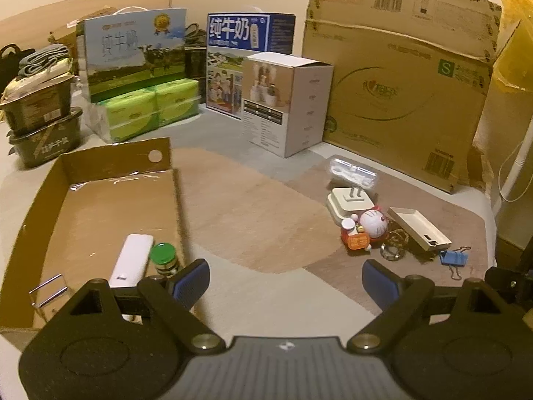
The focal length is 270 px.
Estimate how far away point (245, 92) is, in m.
0.523
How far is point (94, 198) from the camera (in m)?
0.361
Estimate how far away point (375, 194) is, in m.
0.459
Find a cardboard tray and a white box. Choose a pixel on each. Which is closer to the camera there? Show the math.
Cardboard tray: pixel (96, 196), depth: about 36.8 cm
White box: pixel (286, 90), depth: about 45.6 cm
Depths: 36.8 < 45.6
Closer: cardboard tray
